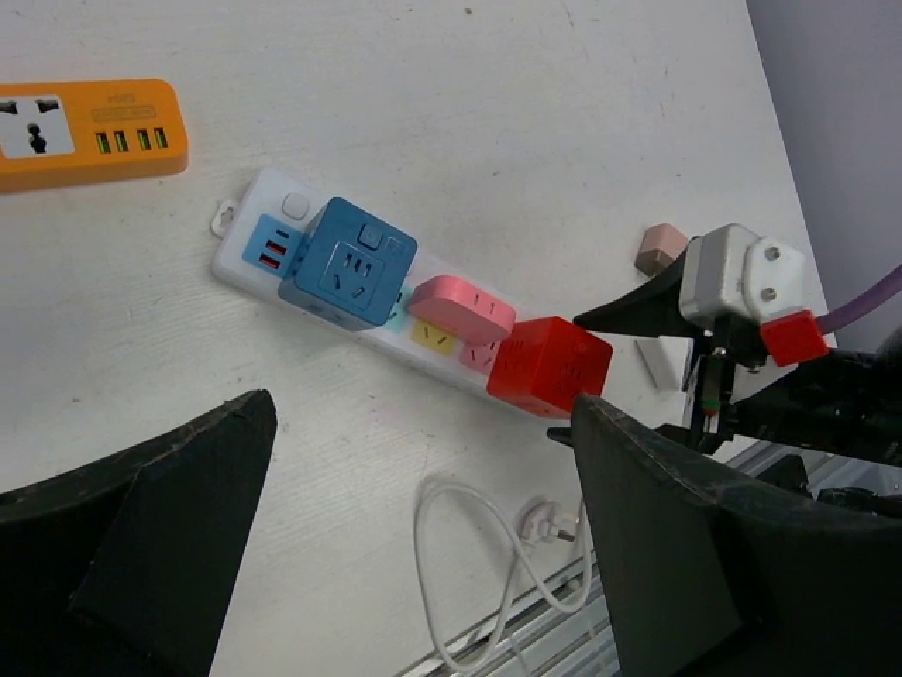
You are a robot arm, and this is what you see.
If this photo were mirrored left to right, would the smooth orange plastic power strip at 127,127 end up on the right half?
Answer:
yes
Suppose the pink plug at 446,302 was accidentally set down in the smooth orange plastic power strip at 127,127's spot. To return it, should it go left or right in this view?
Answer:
right
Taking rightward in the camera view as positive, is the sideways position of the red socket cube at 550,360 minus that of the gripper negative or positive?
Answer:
positive
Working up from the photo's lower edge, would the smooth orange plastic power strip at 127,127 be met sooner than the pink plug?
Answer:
no
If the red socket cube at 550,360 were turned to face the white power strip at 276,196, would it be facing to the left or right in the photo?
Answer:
left
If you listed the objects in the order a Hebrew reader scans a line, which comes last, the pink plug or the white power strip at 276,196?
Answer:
the white power strip
